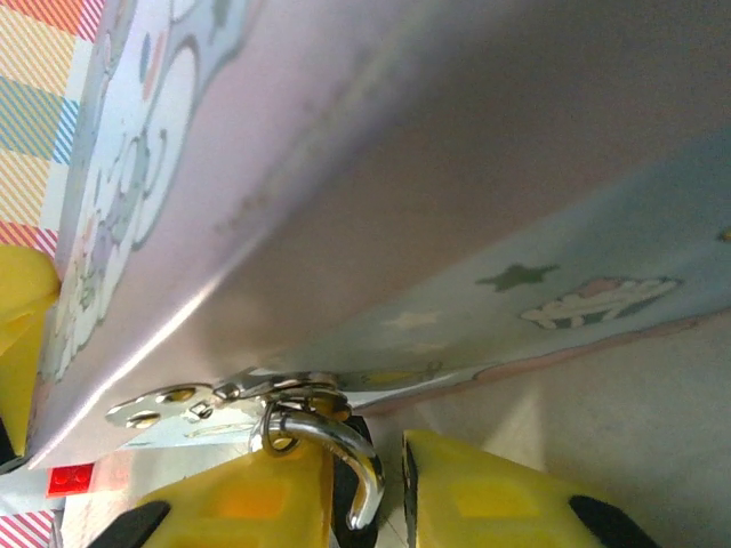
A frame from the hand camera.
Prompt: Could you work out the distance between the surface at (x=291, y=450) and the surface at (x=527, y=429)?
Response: around 4.5 centimeters

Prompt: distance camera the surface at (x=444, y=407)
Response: around 10.4 centimeters

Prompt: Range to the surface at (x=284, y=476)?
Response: around 7.0 centimeters

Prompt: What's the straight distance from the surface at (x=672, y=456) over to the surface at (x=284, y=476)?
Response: around 6.0 centimeters

